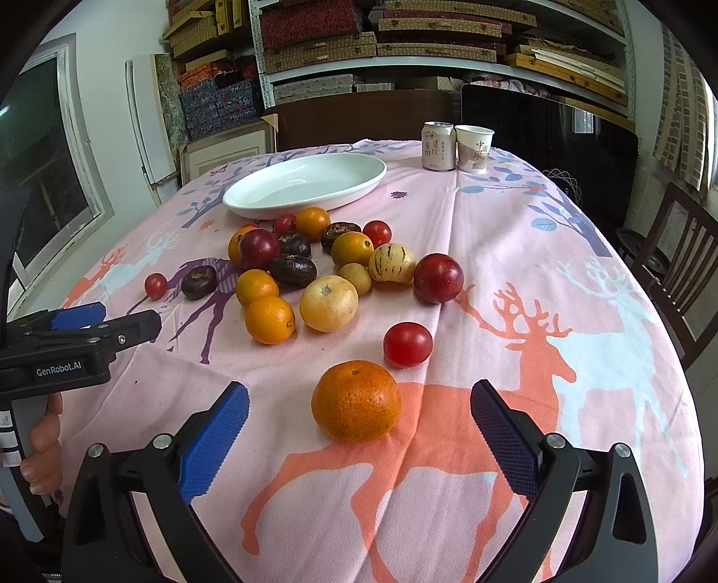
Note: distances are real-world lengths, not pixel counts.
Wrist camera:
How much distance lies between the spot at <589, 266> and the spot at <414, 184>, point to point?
11.2 inches

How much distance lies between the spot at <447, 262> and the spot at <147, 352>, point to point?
10.9 inches

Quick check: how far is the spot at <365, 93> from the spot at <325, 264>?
44.7 inches

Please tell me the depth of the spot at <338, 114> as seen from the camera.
40.9 inches

